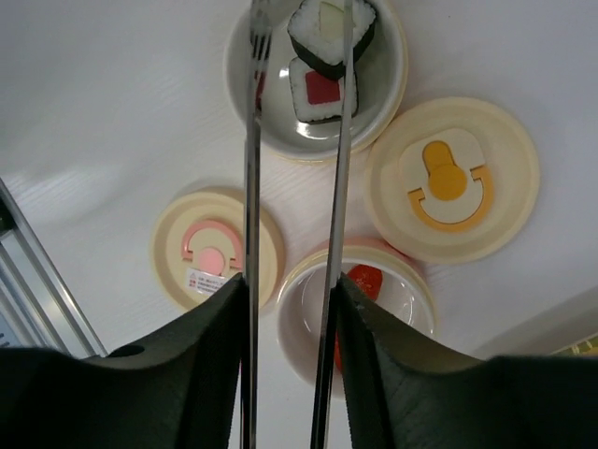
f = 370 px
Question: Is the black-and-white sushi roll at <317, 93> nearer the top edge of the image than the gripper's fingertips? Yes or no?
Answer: Yes.

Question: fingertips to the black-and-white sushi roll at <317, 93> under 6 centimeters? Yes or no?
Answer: No.

